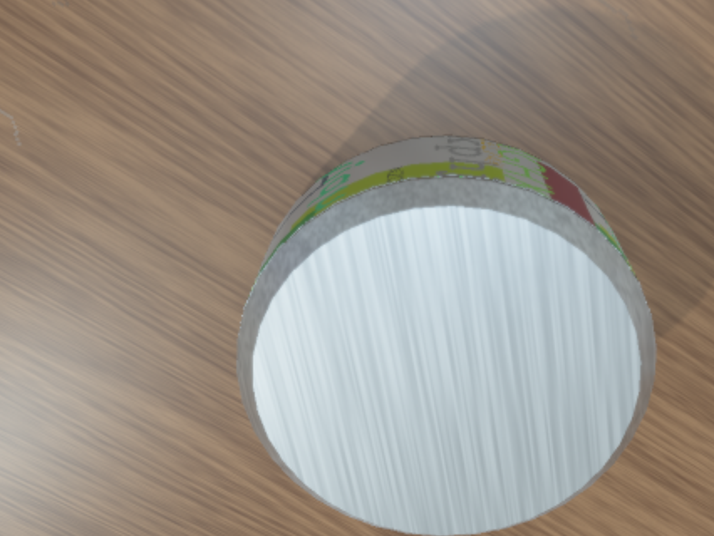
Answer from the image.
Operator: What's the z-distance of the can @ <444, 339> from the camera (centimetres)? Leave out the unit.
Robot: 16.4
Operator: Taking 20 cm as the threshold, is point <470, 270> beyond it from the camera?
Robot: no
Operator: Guess how far point <322, 20> is from the lens. I need it in centimetres. Leave out the unit.
Robot: 17.5
Operator: I'd like to know the distance between the can @ <444, 339> and point <195, 185>. I need it in centimetres. Leave out the unit.
Robot: 6.8
Operator: Point <247, 226> from point <470, 270>, distance (centimetres)? Leave out the unit.
Robot: 6.0
Operator: Camera distance of point <337, 94> (centimetres)? Leave out the unit.
Robot: 18.1
Operator: From where the camera stands, is point <396, 315> or point <247, 226> closer?
Robot: point <396, 315>
